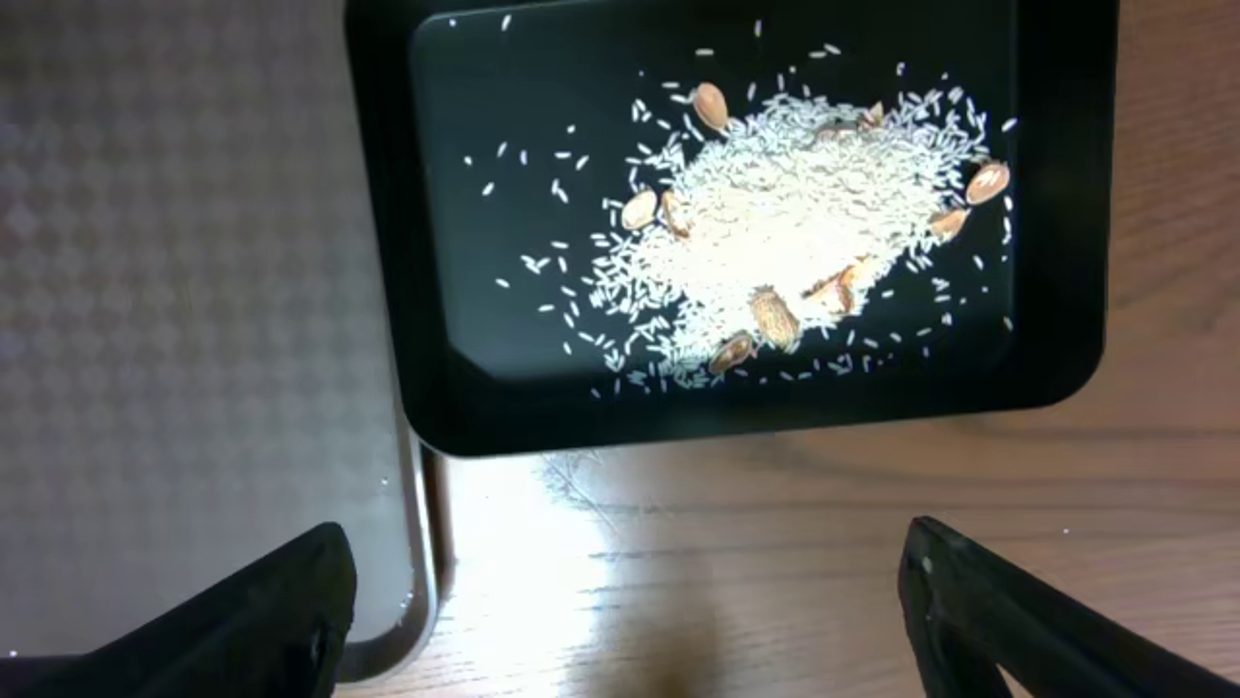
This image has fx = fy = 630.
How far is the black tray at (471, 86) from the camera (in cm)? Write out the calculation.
Physical size ≈ 27.7 cm
Edges: (378, 227), (1107, 227)
Size in pixels = 1107 - 378 = 729 px
Distance from the camera = focal length × physical size / size in pixels = 630 × 27.7 / 729 = 23.9 cm
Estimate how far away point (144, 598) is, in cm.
30.2
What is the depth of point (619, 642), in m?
0.31
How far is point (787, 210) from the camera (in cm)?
26.5
